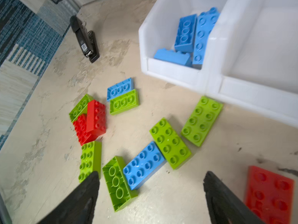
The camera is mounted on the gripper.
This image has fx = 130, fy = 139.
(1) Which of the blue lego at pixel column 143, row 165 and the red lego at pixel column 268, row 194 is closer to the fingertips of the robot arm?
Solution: The blue lego.
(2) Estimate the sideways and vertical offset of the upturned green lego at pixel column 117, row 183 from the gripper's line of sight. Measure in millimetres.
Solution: 51 mm left, 98 mm down.
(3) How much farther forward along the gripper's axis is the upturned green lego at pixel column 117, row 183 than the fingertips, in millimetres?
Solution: 66 mm.
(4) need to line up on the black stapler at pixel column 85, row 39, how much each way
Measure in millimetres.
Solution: 182 mm left, 83 mm up.
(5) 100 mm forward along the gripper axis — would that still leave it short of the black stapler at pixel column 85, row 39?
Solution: Yes.
